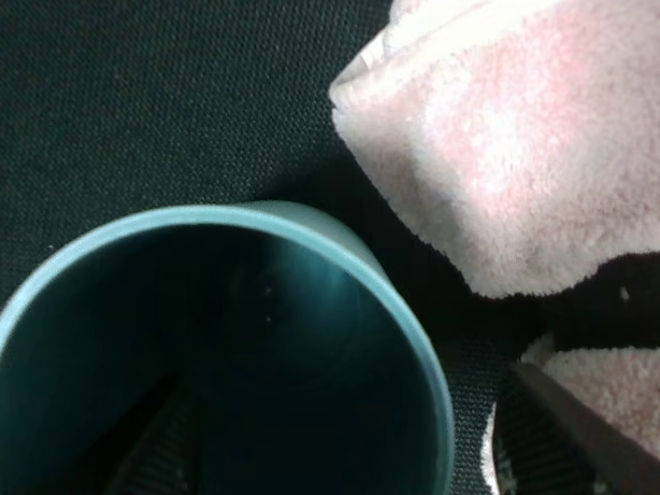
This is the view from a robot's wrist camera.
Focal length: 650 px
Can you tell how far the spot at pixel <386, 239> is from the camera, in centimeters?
Approximately 18.8 centimeters.
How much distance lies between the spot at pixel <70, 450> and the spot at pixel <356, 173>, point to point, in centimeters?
I get 10.3 centimeters.
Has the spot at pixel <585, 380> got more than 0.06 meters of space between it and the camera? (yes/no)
yes
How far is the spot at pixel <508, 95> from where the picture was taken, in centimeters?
The spot at pixel <508, 95> sits about 12.6 centimeters away.
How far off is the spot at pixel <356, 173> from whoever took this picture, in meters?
It's roughly 0.185 meters from the lens.
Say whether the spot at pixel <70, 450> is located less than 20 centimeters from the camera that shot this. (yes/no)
yes
